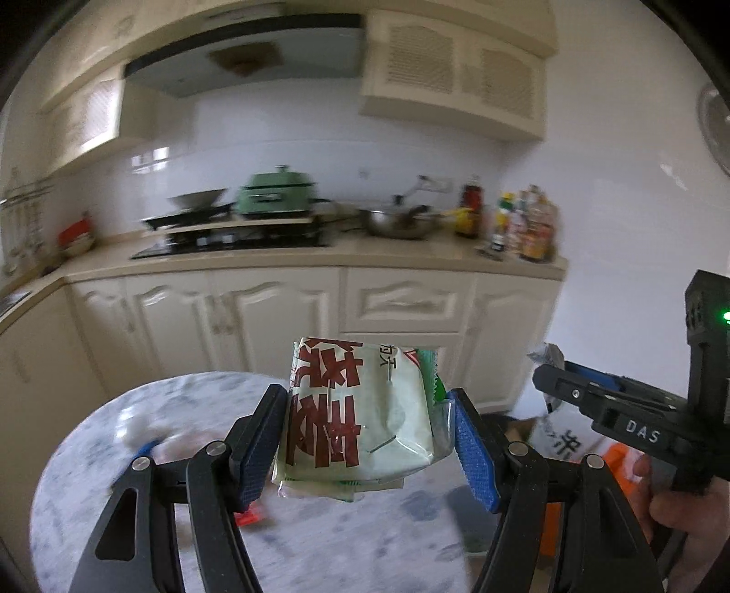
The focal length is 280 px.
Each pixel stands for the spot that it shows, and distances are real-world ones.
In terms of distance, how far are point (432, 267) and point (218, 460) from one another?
0.876 meters

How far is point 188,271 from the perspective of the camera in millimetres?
795

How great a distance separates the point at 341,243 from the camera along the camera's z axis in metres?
0.924

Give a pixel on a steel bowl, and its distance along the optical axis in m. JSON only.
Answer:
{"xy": [397, 221], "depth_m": 0.979}

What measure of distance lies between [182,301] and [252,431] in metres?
0.979

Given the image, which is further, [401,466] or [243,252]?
[243,252]

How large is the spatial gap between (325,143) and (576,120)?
1.085 m

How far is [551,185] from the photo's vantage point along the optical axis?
0.920 meters

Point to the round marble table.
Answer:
[72, 486]

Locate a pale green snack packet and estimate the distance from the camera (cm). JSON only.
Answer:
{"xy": [361, 411], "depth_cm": 10.6}

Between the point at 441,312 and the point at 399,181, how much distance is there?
2.315 ft

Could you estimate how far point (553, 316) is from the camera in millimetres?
1002

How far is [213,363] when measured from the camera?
973 millimetres

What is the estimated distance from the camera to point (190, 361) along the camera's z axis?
3.152 feet

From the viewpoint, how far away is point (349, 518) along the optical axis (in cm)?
25.2

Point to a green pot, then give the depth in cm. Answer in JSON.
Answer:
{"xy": [276, 194], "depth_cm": 81.4}

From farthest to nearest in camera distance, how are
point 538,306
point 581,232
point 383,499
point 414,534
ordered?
point 538,306 > point 581,232 > point 383,499 > point 414,534

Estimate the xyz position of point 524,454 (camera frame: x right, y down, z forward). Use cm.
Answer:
(4.6, 3.9, 7.1)

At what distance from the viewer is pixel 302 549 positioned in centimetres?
21.4

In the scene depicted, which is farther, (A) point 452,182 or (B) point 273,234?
(A) point 452,182

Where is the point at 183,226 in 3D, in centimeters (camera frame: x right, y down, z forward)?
(-65.1, -33.5, 82.1)
